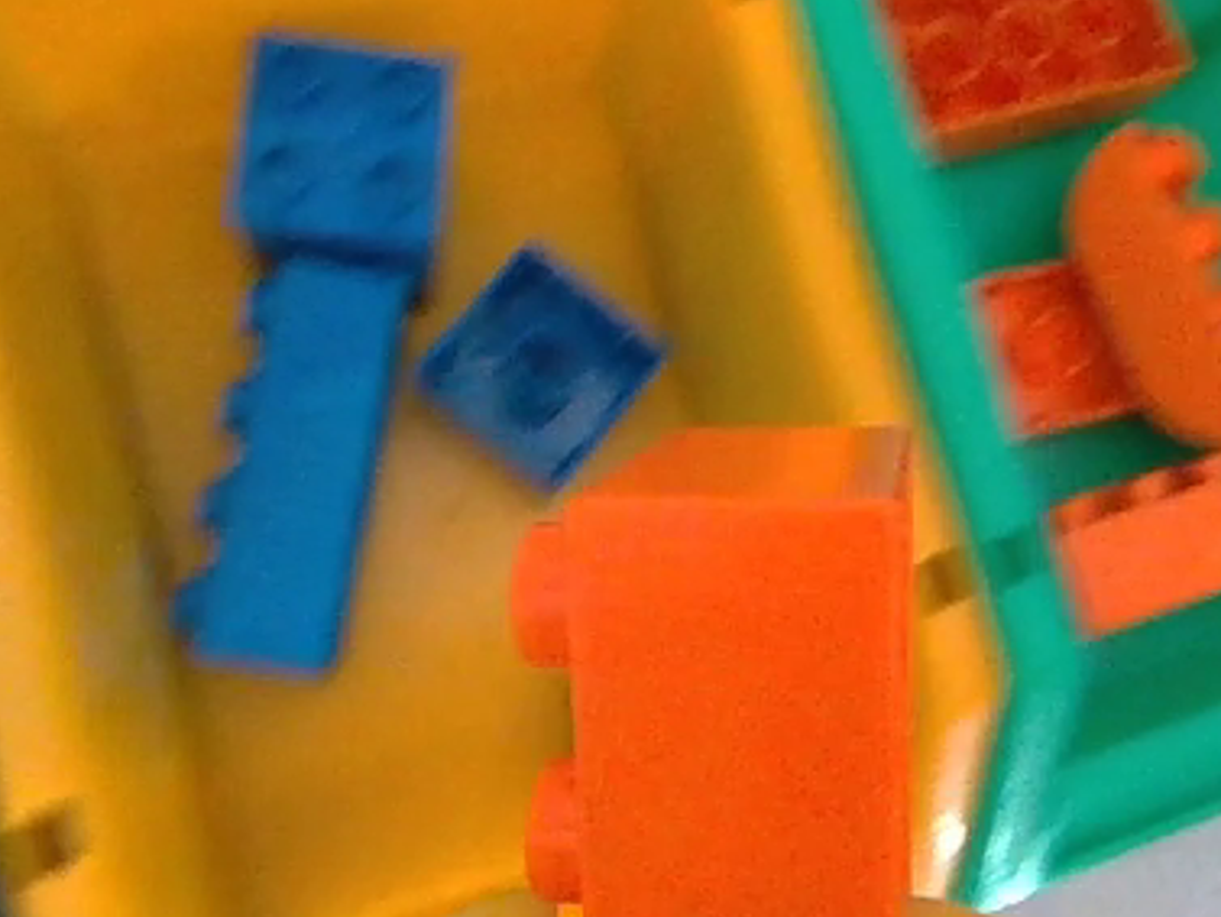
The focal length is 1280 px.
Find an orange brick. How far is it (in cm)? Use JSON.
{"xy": [720, 597], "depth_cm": 6.7}
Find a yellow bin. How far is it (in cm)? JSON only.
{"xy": [43, 1], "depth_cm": 17.6}
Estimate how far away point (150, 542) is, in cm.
20.9
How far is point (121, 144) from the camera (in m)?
0.22
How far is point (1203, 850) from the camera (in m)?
0.26
